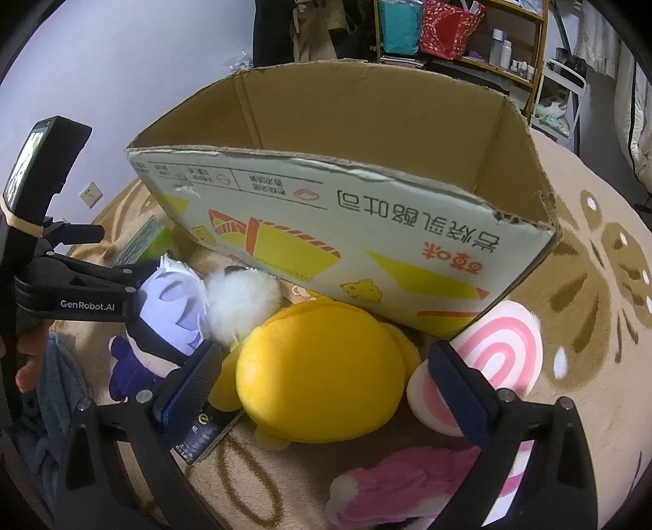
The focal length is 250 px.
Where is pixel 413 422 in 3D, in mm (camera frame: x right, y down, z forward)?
(54, 93, 127)

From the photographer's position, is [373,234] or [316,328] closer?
[373,234]

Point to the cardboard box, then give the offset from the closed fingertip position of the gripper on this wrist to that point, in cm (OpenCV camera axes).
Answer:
(367, 228), offset (1.5, -5.2, -3.6)

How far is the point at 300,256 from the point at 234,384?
0.08 meters

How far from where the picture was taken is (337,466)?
118 mm

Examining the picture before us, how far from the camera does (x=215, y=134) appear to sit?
0.20 metres

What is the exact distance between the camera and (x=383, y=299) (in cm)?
13.7

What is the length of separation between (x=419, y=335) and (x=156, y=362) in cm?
16.4

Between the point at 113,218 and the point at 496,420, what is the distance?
465 millimetres

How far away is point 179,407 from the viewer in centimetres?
6.5

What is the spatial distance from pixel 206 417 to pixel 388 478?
0.354ft

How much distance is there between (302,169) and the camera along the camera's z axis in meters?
0.08

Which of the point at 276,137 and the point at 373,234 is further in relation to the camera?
the point at 276,137

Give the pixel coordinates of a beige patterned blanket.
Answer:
(591, 261)

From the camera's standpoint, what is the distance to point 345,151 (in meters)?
0.23

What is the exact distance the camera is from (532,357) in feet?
0.30

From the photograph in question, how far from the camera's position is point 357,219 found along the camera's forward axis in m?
0.09

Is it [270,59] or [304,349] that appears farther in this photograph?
[270,59]

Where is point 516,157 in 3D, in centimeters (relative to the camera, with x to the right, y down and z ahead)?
(10.5, -6.2, 9.8)
